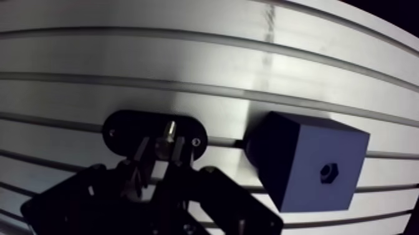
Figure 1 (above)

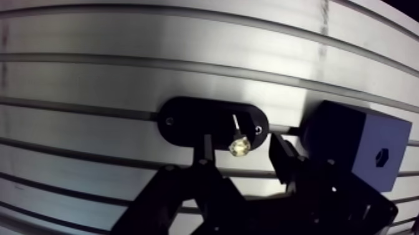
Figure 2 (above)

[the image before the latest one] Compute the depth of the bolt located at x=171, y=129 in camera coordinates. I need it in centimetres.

19.9

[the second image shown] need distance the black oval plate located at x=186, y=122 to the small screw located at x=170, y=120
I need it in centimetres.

1.5

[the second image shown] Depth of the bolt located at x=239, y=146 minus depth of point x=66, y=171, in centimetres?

-5.3

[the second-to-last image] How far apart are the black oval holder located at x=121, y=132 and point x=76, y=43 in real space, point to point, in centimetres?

10.6

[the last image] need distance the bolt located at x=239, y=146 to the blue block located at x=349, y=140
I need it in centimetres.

10.1

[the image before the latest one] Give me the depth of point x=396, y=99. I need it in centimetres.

24.1

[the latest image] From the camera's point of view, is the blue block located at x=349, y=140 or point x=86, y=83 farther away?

point x=86, y=83

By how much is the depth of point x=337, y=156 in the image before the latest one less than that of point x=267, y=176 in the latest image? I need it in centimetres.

7.3

